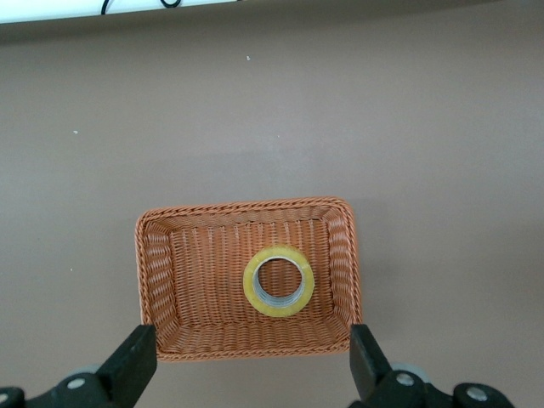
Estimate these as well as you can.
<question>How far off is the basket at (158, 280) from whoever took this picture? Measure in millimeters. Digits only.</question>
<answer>538</answer>
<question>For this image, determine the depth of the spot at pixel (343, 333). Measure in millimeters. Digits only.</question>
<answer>514</answer>
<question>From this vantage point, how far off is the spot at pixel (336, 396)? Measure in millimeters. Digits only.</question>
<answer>565</answer>
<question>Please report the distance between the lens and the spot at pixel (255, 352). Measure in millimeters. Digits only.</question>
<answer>507</answer>
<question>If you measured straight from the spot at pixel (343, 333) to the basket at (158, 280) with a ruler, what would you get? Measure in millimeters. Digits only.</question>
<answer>309</answer>
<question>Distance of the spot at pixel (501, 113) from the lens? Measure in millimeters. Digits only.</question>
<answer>555</answer>
